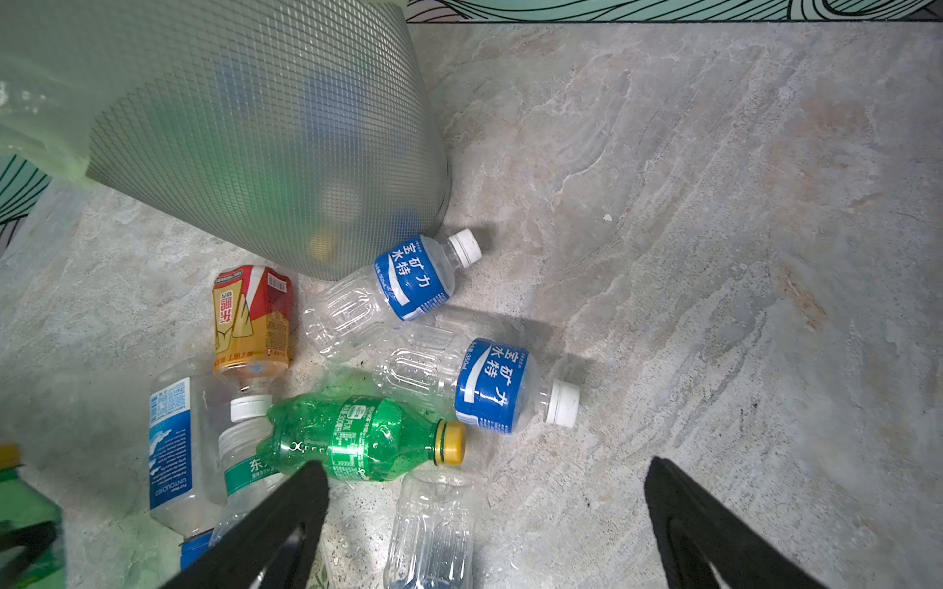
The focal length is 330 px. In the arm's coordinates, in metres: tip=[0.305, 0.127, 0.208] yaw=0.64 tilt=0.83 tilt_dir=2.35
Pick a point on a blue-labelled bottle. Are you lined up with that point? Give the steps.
Blue-labelled bottle: at (447, 373)
Going straight down, the gripper lands at: (517, 439)
Gap right in the image ≈ -0.047 m
Gap up in the image ≈ 0.046 m
Image right, in the arm's axes = (cos(yaw), sin(yaw)) = (cos(0.64), sin(0.64)) = (0.802, 0.597)
Image up, in the arm's axes = (-sin(yaw), cos(yaw)) = (-0.597, 0.802)
Move = gap right × image right + gap up × image up = -0.047 × (0.802, 0.597) + 0.046 × (-0.597, 0.802) = (-0.065, 0.009) m
New position = tip + move = (0.305, 0.127) + (-0.065, 0.009) = (0.240, 0.136) m
Distance to move = √((-0.065)² + 0.009²) = 0.066 m
Lined up (within 0.02 m)? 0.066 ≥ 0.02, so no
